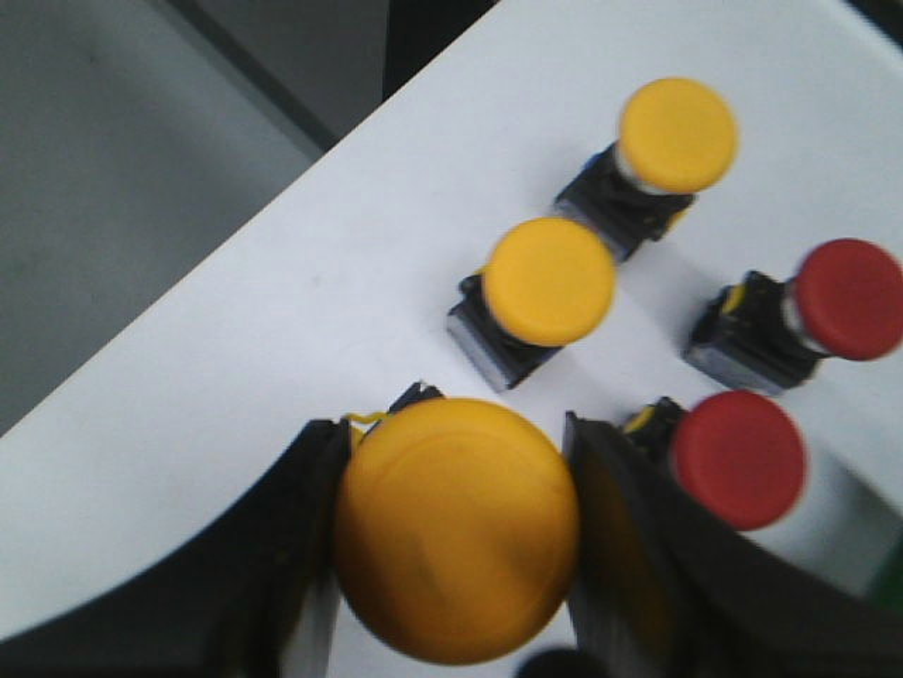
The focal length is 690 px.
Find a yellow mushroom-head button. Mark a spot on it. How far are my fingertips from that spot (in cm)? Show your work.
Where the fingertips would meet: at (450, 508), depth ≈ 11.6 cm
Yellow mushroom-head button: at (679, 127), depth ≈ 21.5 cm
Ahead = object depth - fingertip depth = 21.5 - 11.6 = 9.9 cm
Right of the fingertips ≈ 7.0 cm
Down from the fingertips ≈ -8.9 cm
Distance = √(ahead² + right² + down²) = √(9.9² + 7.0² + (-8.9)²) = 15.0 cm
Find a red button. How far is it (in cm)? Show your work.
Location: (738, 455)
Edges: (693, 409), (790, 507)
Span in the image = √((790 - 693)² + (507 - 409)²) = 138 px
Actual span ≈ 3.6 cm
Depth = focal length · actual span / span in the image = 690 · 3.6 / 138 = 18.0 cm
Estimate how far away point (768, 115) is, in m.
0.312
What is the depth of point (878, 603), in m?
0.204
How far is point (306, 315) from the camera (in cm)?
26.0
